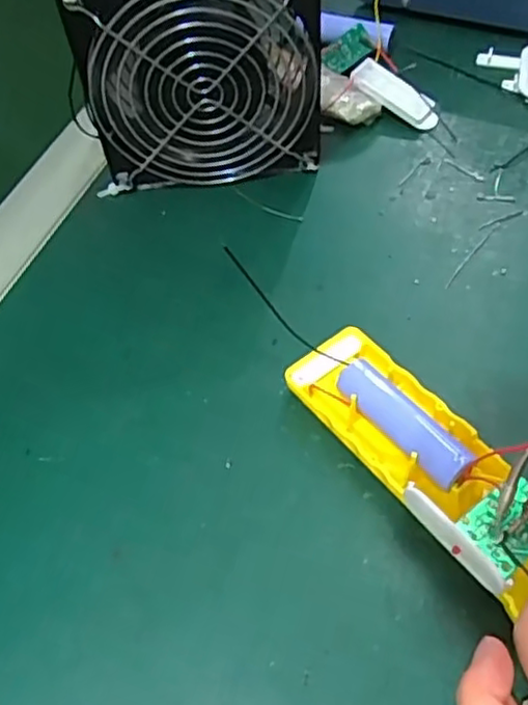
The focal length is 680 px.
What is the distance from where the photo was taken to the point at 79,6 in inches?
12.12

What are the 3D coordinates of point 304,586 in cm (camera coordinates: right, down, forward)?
(1.6, 9.5, 27.3)

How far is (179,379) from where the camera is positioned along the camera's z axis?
33.1 centimetres

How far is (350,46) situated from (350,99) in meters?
0.051

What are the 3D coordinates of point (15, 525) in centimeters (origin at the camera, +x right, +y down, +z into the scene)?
(-10.8, 7.5, 29.4)

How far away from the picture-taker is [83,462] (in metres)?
0.308

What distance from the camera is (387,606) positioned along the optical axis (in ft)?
0.866

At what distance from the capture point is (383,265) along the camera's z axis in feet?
1.183

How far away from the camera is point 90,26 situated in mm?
317

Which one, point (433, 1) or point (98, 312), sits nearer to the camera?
point (98, 312)

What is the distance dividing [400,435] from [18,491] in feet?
0.558

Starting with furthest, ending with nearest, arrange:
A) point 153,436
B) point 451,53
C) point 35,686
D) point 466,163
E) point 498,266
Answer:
point 451,53
point 466,163
point 498,266
point 153,436
point 35,686

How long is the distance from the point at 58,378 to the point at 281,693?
176mm

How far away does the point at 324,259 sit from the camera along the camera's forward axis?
36.4 cm

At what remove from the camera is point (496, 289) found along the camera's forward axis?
13.64 inches

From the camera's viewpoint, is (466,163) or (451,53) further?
(451,53)

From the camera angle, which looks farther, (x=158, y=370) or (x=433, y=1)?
(x=433, y=1)

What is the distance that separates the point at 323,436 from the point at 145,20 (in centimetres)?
20.9

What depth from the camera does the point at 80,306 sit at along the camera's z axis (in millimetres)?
360

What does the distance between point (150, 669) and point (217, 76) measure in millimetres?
273

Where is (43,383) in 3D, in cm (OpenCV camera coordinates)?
(-10.7, 1.5, 33.0)

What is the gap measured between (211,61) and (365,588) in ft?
0.835

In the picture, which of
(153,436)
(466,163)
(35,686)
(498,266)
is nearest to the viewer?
(35,686)
